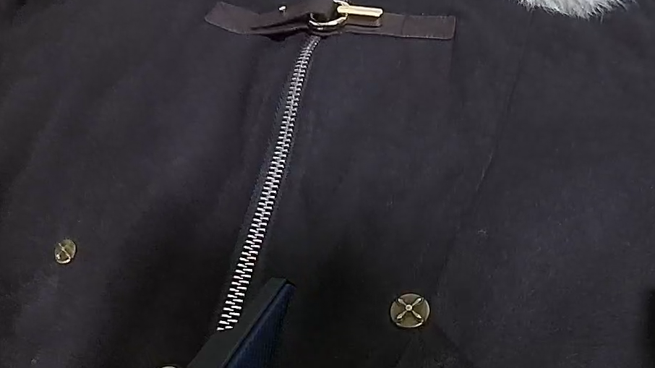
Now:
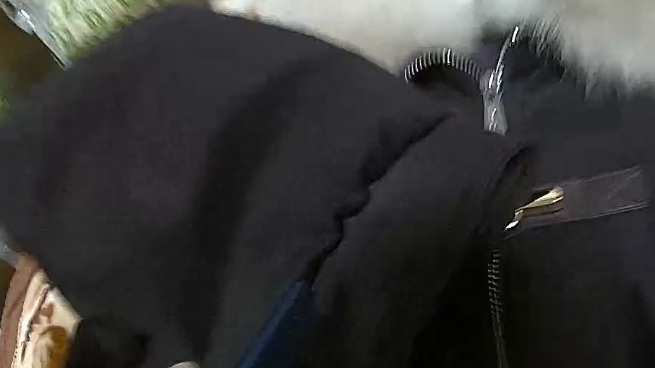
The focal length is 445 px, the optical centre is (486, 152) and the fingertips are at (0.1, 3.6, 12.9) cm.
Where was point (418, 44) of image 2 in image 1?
out of view
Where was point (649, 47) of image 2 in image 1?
out of view
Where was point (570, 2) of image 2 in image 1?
out of view
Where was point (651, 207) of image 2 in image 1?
[454, 40]
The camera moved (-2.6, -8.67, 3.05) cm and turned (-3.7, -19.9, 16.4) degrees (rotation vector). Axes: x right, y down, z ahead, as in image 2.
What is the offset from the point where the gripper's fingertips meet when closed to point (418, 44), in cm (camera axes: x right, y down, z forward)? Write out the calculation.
In image 1: out of view, so can't triangulate
Depth ≈ 21.6 cm
Right of the camera ≈ -3.4 cm
Down from the camera ≈ -5.4 cm
Offset = (right, down, depth) - fingertips = (-3.4, -5.4, 21.6) - (0.1, 3.6, 12.9) = (-3.5, -9.0, 8.7) cm
Between the fingers? no
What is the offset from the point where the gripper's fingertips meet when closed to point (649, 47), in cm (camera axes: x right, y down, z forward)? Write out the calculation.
In image 1: out of view, so can't triangulate
Depth ≈ 17.6 cm
Right of the camera ≈ 6.9 cm
Down from the camera ≈ -4.5 cm
Offset = (right, down, depth) - fingertips = (6.9, -4.5, 17.6) - (0.1, 3.6, 12.9) = (6.8, -8.1, 4.7) cm
Between the fingers? no
